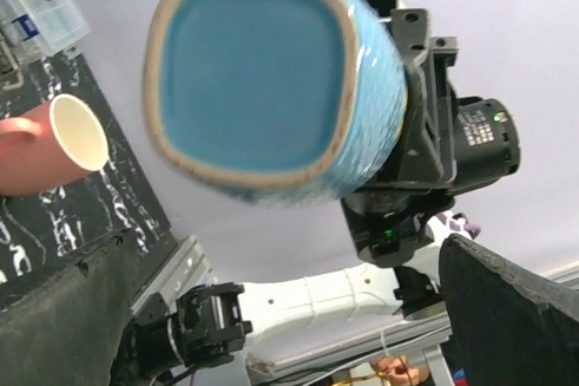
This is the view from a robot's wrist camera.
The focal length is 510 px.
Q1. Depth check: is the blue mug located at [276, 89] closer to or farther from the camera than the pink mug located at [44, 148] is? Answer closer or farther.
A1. closer

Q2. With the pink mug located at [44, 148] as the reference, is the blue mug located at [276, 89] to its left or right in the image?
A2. right

